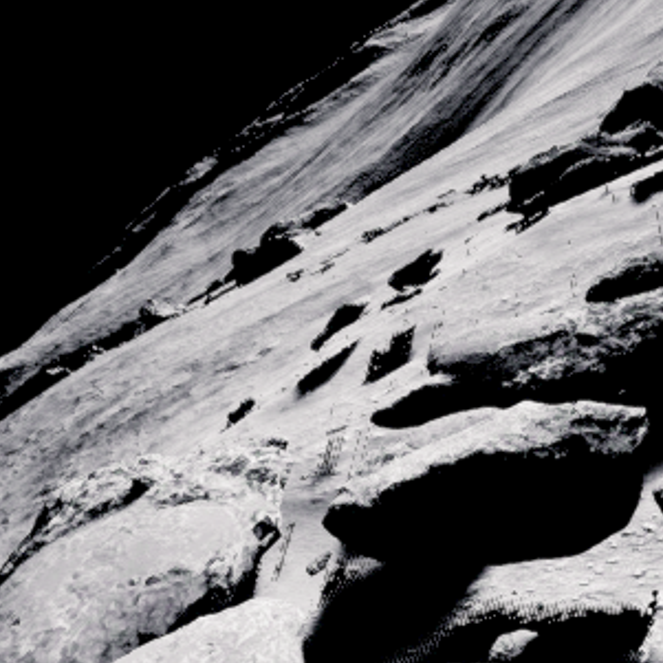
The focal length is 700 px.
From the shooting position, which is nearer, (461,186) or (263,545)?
(263,545)

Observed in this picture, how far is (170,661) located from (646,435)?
1938 millimetres

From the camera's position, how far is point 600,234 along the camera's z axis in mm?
7793

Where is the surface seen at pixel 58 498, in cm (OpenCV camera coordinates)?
(-182, 110, 480)

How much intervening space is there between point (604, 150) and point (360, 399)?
25.0 feet

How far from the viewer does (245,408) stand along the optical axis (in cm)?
1005

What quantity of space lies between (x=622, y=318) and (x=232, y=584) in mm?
2675

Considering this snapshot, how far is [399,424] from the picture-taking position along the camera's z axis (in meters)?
4.51

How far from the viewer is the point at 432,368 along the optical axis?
497 cm

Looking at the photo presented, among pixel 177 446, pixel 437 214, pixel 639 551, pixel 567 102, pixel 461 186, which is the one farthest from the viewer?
pixel 567 102

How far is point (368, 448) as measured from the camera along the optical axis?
5.07 meters

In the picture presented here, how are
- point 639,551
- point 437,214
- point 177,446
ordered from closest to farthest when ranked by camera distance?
point 639,551 < point 177,446 < point 437,214

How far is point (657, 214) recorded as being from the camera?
733cm

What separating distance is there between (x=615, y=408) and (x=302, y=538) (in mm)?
2137

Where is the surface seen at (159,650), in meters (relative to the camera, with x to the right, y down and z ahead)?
(-0.60, 1.11, 2.54)

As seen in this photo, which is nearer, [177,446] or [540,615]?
[540,615]

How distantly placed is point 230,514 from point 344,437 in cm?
190

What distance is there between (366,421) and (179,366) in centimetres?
2282

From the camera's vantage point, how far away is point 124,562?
3.29 m

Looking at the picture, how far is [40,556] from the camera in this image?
392cm

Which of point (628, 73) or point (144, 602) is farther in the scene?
point (628, 73)

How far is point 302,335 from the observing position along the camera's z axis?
58.7 feet

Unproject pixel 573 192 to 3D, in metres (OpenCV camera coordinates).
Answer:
(4.07, -2.36, 11.69)
